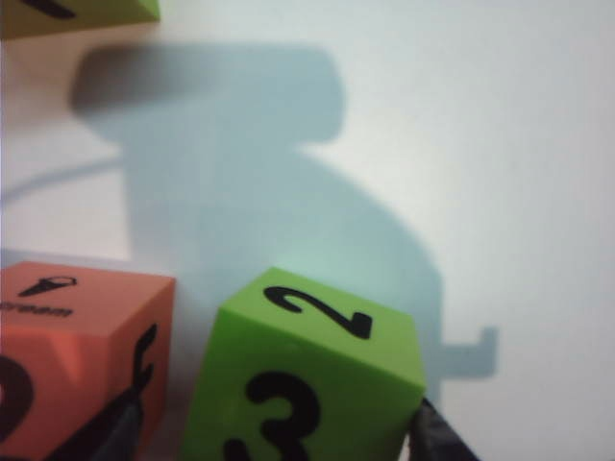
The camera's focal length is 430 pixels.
<question>In Hebrew reading order, which of the lime-green block at (303, 385) or the orange block at (72, 360) would be read first?
A) the lime-green block
B) the orange block</question>
<answer>A</answer>
<question>In a mirrored, selfie-style preview of this shot, which way from the orange block at (72, 360) is the lime-green block at (303, 385): right or left?
A) right
B) left</question>
<answer>B</answer>
